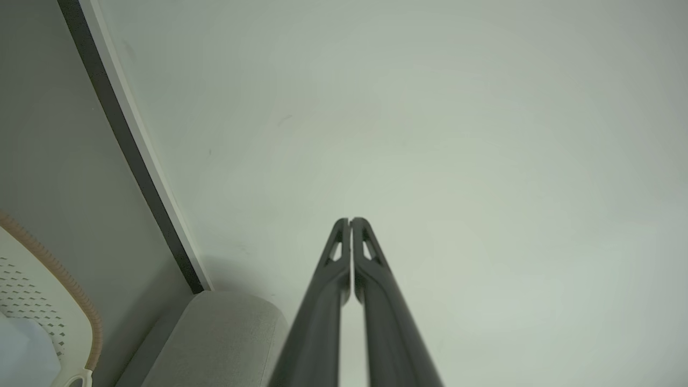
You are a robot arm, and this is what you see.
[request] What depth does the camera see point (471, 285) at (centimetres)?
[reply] 73.4
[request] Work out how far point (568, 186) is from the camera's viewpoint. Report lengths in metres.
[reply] 0.542
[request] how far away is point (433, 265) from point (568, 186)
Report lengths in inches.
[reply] 14.0
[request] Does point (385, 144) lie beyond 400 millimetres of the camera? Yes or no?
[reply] Yes.
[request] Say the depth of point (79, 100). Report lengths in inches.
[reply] 17.6
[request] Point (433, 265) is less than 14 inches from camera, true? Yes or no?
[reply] No.
